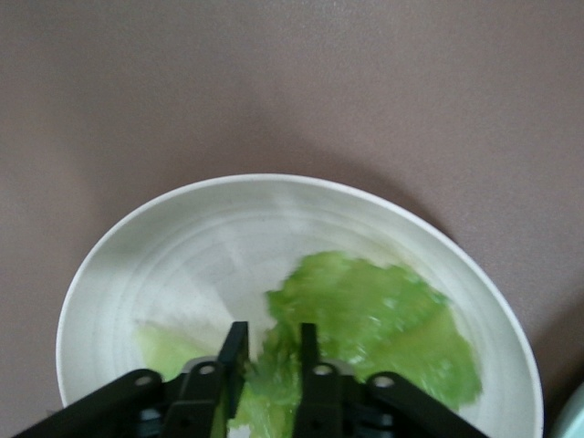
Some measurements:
As far as I can tell, the lettuce at (375, 315) is 155 millimetres from the camera.
In this image, the depth of the spot at (15, 78) is roughly 173 millimetres.
From the viewpoint of this photo, the beige plate at (182, 237) is 158 millimetres away.
The camera sees the spot at (54, 358) at a depth of 211 millimetres.
Comparing how far the spot at (70, 93) and the spot at (98, 417) are from the camera, the nearer is the spot at (98, 417).
